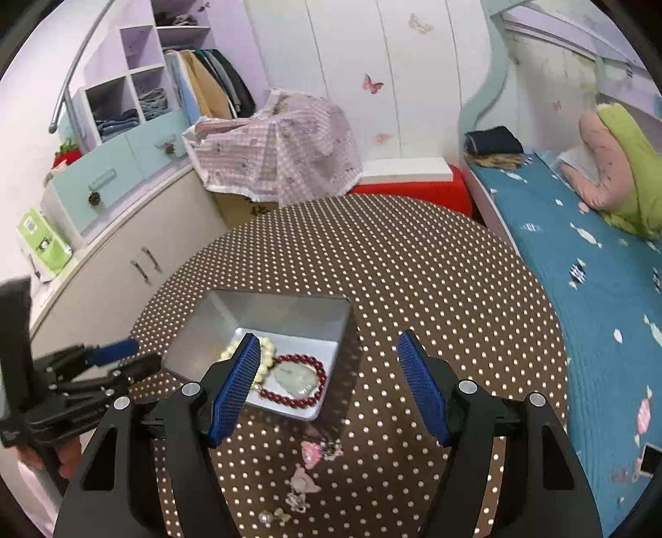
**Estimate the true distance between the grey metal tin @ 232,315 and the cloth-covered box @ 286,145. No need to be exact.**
801 millimetres

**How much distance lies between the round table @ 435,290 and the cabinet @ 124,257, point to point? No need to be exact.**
927 millimetres

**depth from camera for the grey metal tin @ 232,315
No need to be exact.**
258 millimetres

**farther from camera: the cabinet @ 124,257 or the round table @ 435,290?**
the cabinet

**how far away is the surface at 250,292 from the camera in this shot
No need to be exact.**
219 millimetres

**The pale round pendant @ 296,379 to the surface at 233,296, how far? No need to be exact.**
96 millimetres

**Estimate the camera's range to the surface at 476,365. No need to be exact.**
185 millimetres

